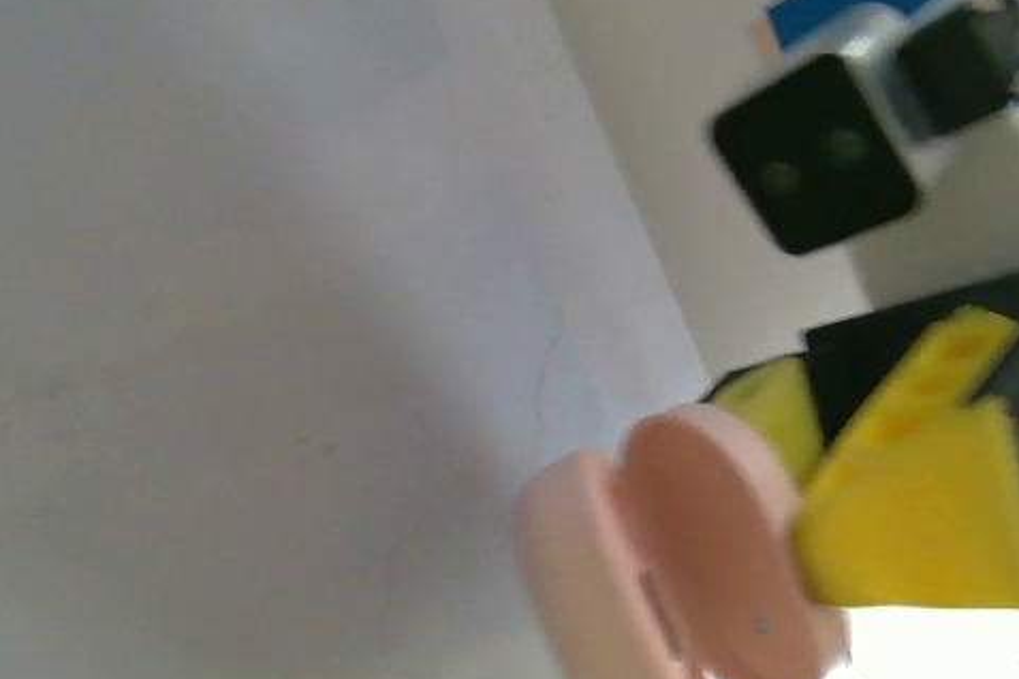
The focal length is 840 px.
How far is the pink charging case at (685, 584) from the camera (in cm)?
13.3
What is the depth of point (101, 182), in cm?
24.0
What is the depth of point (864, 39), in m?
0.168
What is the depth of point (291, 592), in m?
0.250
